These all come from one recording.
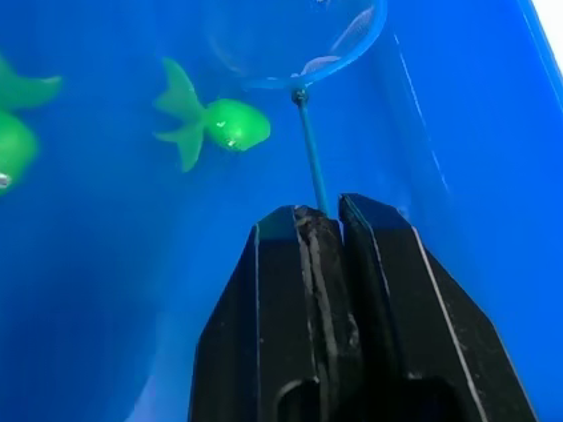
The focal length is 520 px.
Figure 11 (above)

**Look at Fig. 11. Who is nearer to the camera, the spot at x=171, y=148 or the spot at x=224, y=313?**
The spot at x=224, y=313.

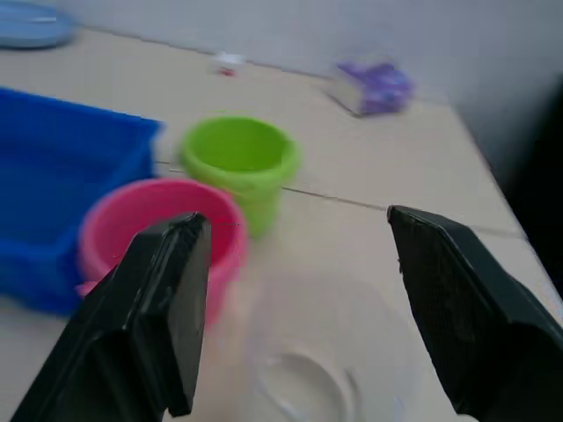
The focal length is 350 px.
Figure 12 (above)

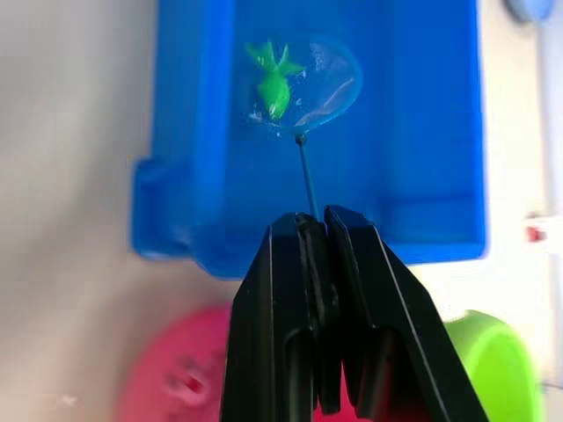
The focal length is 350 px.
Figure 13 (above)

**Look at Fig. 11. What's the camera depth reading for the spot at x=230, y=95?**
17.8 centimetres.

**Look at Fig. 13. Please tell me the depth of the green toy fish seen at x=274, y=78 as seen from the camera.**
18.6 centimetres.

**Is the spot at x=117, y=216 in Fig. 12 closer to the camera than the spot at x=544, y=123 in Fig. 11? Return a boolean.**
False

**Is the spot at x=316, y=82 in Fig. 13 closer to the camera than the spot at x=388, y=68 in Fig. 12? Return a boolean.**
True

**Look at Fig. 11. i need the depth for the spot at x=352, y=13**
17.1 centimetres.

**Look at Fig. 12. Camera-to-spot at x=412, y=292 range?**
8.7 centimetres.

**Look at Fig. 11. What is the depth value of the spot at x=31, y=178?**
13.4 centimetres.

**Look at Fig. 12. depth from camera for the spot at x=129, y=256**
6.6 centimetres.

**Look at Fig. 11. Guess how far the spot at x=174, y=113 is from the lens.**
16.6 centimetres.

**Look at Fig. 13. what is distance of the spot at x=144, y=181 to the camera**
17.4 centimetres.

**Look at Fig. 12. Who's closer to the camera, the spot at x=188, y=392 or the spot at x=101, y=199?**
The spot at x=188, y=392.

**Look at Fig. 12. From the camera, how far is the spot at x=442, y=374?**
7.2 centimetres.

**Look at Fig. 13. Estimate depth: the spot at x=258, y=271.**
6.5 centimetres.

